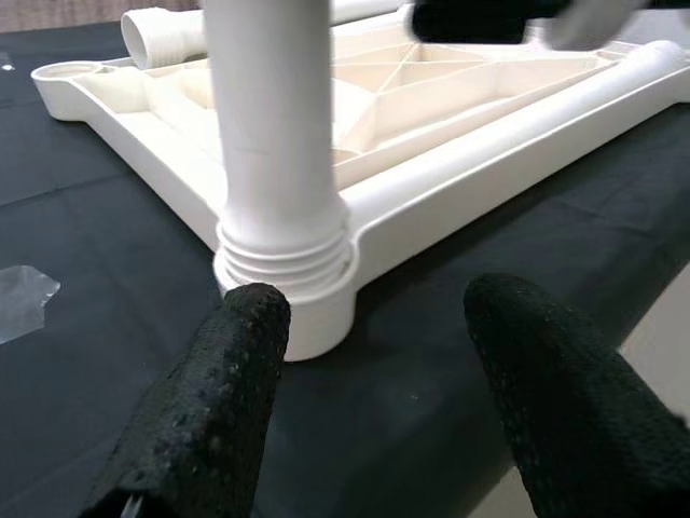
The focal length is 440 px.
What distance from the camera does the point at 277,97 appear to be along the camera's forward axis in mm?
118

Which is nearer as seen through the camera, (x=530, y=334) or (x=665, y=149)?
(x=530, y=334)

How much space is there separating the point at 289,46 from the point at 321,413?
12.0cm

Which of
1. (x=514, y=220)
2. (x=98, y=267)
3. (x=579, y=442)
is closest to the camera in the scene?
(x=579, y=442)

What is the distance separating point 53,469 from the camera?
138mm

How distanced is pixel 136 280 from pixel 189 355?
16.6 cm

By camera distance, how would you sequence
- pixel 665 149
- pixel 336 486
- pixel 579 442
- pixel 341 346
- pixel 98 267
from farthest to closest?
pixel 665 149, pixel 98 267, pixel 341 346, pixel 336 486, pixel 579 442

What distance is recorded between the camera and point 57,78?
1.102ft

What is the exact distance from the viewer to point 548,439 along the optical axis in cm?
6.8

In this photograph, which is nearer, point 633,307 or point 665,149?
point 633,307

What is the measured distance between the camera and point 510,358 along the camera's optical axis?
8.1cm

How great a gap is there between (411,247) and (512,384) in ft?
0.469

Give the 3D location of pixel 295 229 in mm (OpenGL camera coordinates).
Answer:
(-18, 9, -143)

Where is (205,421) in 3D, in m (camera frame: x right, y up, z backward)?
(-0.019, -0.021, -0.056)

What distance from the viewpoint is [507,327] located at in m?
0.081

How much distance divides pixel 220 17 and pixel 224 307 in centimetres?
7.6

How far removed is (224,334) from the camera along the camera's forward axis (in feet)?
0.233

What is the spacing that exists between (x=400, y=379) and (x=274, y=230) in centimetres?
7.7

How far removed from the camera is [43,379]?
0.540 ft

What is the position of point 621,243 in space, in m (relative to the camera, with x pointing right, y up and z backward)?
(0.151, 0.008, -0.242)

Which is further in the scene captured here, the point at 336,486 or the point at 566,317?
the point at 336,486

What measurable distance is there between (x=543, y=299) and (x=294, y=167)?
0.082 meters

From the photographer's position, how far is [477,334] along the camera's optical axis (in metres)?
0.095
